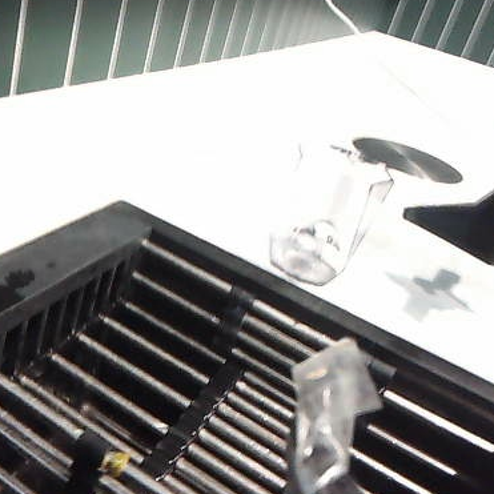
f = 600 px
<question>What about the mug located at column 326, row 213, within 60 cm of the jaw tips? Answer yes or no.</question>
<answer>yes</answer>
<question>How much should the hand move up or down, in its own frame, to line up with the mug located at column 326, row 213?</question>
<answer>16.5 cm down</answer>
